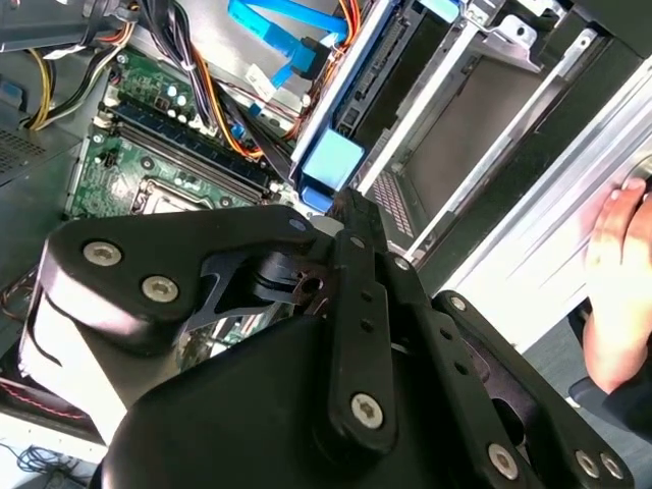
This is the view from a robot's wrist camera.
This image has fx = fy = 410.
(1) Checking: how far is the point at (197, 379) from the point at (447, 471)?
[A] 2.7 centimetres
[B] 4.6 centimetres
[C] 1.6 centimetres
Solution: B
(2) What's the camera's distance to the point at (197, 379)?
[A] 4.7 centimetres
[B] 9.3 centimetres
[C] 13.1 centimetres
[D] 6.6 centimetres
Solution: D
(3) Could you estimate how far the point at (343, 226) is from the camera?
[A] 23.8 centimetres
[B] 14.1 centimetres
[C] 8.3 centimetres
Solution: B
